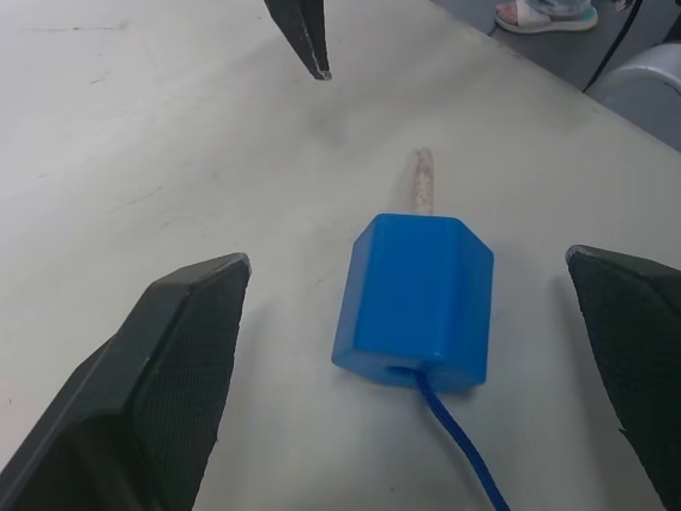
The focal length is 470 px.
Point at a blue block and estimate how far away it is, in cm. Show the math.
Location: (416, 301)
Edge pixels: (406, 386), (429, 216)
Span in pixels = √((429 - 406)² + (386 - 216)²) = 172 px
Real span ≈ 3.5 cm
Distance from the camera = focal length × real span / span in pixels = 470 × 3.5 / 172 = 9.6 cm
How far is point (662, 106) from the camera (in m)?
0.275
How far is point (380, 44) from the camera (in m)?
0.169
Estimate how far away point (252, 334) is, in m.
0.116
